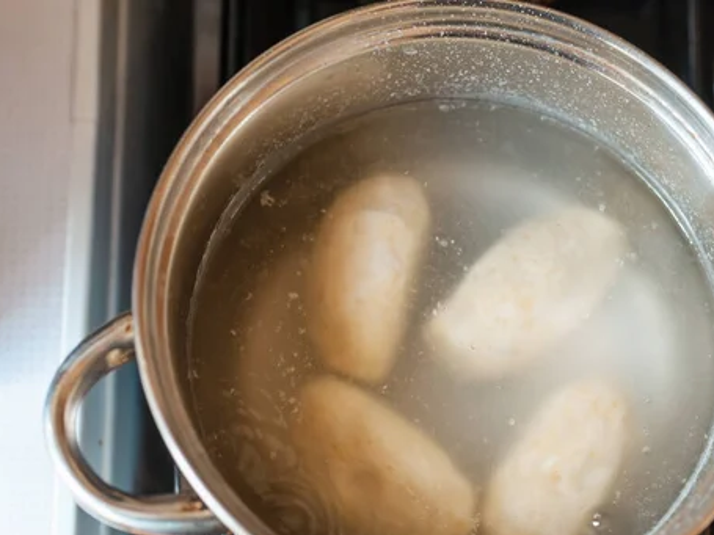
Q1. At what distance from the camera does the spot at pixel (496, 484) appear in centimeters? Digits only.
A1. 59.6

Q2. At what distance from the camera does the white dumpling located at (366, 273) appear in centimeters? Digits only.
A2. 61.5

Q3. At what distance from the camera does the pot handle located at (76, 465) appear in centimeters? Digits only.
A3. 50.9

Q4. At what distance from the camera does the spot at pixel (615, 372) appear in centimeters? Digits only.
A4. 61.8

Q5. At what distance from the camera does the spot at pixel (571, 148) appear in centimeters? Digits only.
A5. 64.4

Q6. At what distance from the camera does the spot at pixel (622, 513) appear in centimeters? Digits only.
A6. 59.3

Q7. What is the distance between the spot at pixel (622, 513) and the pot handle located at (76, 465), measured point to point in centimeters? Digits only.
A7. 21.6

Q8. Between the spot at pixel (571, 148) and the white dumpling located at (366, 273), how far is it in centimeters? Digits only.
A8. 10.7

